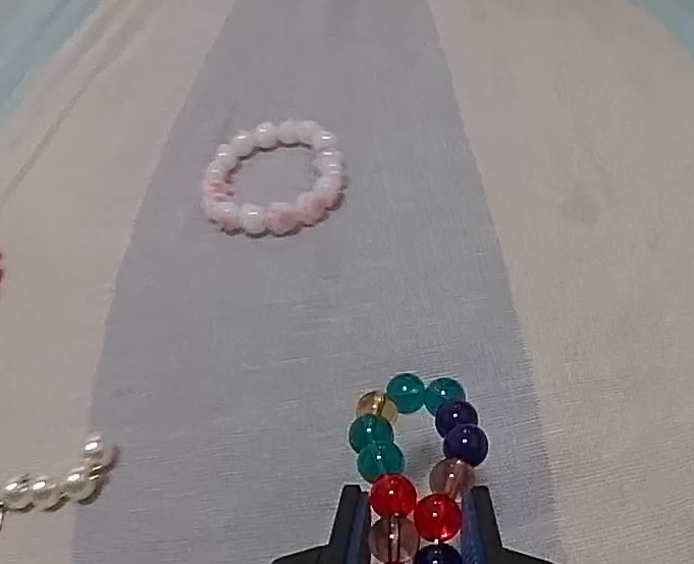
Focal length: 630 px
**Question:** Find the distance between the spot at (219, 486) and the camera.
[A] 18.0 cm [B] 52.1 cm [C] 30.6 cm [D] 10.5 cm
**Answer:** A

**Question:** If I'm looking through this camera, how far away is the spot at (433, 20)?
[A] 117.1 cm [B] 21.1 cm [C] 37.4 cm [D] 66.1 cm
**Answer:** C

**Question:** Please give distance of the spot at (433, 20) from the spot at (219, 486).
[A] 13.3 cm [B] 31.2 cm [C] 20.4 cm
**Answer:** B

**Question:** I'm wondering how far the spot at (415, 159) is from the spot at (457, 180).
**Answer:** 2.3 cm.

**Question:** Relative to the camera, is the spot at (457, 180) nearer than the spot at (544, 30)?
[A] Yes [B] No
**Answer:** A

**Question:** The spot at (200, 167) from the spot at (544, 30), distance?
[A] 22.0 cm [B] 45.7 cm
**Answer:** A

